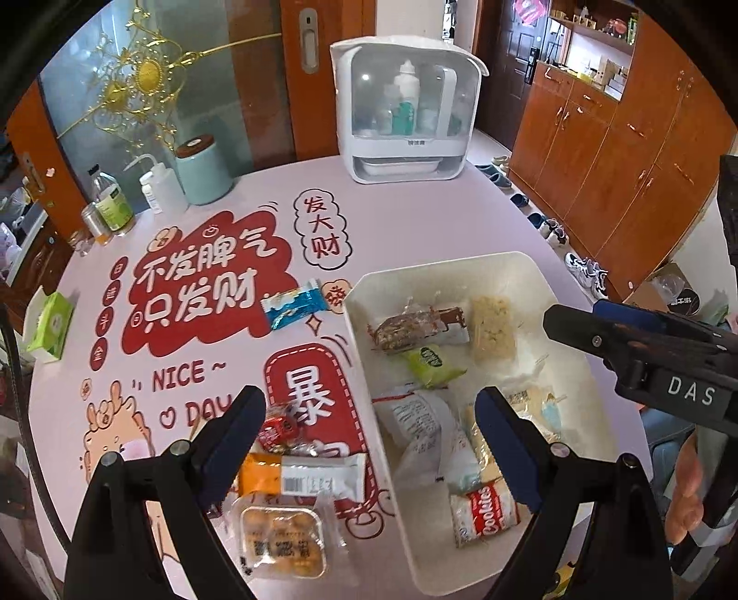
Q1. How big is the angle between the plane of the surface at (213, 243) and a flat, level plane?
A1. 0 deg.

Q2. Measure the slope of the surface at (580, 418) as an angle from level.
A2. 89 deg.

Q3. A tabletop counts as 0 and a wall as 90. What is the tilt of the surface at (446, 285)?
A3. 85 deg.

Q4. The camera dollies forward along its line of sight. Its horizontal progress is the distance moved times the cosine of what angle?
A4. 56 deg.

